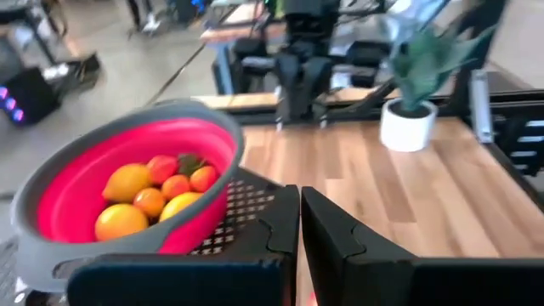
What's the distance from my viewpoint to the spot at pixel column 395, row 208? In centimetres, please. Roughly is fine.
45
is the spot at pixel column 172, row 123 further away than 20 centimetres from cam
Yes
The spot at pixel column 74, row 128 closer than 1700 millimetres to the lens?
No
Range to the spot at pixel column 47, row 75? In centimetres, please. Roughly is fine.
319
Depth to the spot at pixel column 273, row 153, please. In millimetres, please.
602
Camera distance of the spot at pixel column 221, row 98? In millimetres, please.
848
